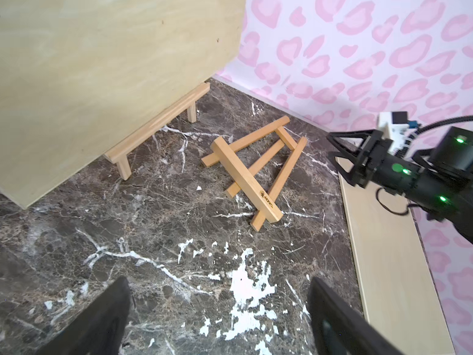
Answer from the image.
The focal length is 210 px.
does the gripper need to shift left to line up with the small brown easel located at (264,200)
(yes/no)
No.
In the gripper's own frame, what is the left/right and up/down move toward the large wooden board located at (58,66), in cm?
Go 14.4 cm to the left and 8.3 cm up.
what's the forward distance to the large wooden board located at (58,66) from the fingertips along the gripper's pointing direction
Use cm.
Close to 14.3 cm.
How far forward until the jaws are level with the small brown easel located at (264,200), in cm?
Approximately 26.5 cm.
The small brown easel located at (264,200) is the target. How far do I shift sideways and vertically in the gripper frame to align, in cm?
The alignment correction needed for the small brown easel located at (264,200) in the gripper's own frame is 8.9 cm to the right and 13.6 cm down.
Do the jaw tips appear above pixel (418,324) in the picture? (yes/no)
Yes.
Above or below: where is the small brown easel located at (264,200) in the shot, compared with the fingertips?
In the shot, the small brown easel located at (264,200) is above the fingertips.
